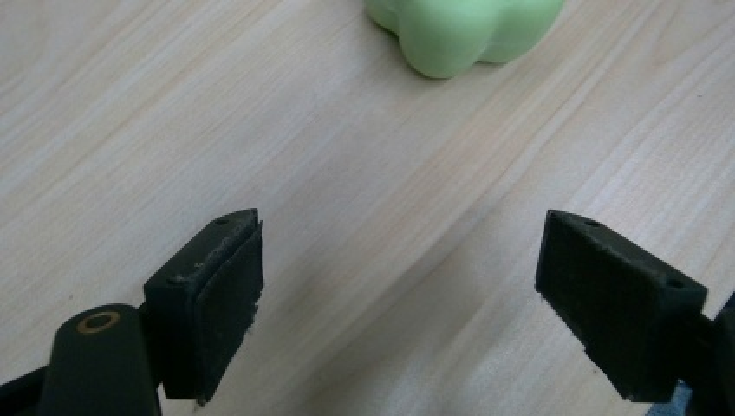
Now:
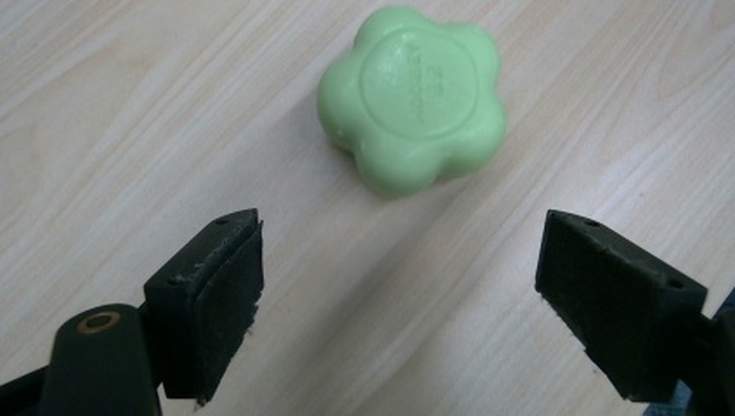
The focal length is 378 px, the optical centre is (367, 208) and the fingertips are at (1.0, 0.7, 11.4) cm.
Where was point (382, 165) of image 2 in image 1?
[436, 10]
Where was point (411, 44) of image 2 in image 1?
out of view
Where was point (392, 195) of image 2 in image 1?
[438, 69]
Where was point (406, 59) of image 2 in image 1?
out of view
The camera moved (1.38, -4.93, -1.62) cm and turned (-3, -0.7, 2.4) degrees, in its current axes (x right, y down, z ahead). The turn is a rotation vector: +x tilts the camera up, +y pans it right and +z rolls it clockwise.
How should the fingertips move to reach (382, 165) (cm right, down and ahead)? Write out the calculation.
Match in image 1: (436, 10)
Lens distortion: small
Corrected for the turn = (436, 10) rotated by (3, 0.7, -2.4) degrees = (434, -19)
Parallax in y = -19 − 165 = -184 px
Pixels from centre = -19 − 208 = -227 px
Depth = (focal length × move down − pixels from centre × move ahead) / parallax = (378 × (-4.93) − (-227) × (-1.62)) / (-184) = (-1863.54 − 367.74) / (-184) = -2231.28 / (-184) = 12.1 cm
Right of the camera = (x − centre x) × depth / focal length = (382 − 367) × 12.1 / 378 = 0.5 cm
Down from the camera = (y − centre y) × depth / focal length = (165 − 208) × 12.1 / 378 = -1.4 cm
From the fingertips = (right, down, depth) − fingertips = (0.5, -1.4, 12.1) − (1.0, 0.7, 11.4) = (-0.5, -2.1, 0.7) cm
If I closed now, would that point be between the fingertips? maybe
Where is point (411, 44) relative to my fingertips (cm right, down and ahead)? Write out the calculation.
Match in image 1: out of view, so can't triangulate
Depth ≈ 12.2 cm
Right of the camera = (x − centre x) × depth / focal length = (411 − 367) × 12.2 / 378 = 1.4 cm
Down from the camera = (y − centre y) × depth / focal length = (44 − 208) × 12.2 / 378 = -5.3 cm
From the fingertips = (right, down, depth) − fingertips = (1.4, -5.3, 12.2) − (1.0, 0.7, 11.4) = (0.4, -6.0, 0.8) cm
If I closed now, would that point be between the fingertips? no
